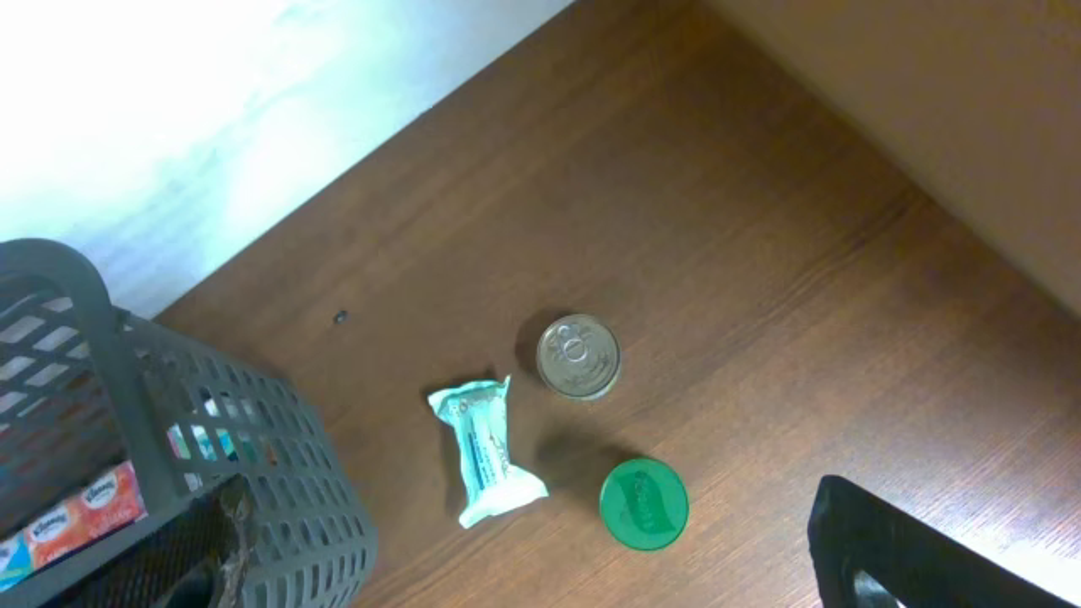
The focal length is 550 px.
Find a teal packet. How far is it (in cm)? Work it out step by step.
Position in the image: (504, 487)
Edge pixels: (463, 386), (505, 511)
Span in the image = sqrt((505 - 463)^2 + (511 - 386)^2) = 132 px
True span ≈ 11.5 cm
Depth = focal length * true span / span in the image = 550 * 11.5 / 132 = 47.9 cm
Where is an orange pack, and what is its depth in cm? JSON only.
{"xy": [110, 499], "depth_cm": 48.0}
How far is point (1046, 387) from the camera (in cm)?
45.1
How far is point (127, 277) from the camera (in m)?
0.557
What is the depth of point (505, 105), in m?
0.616
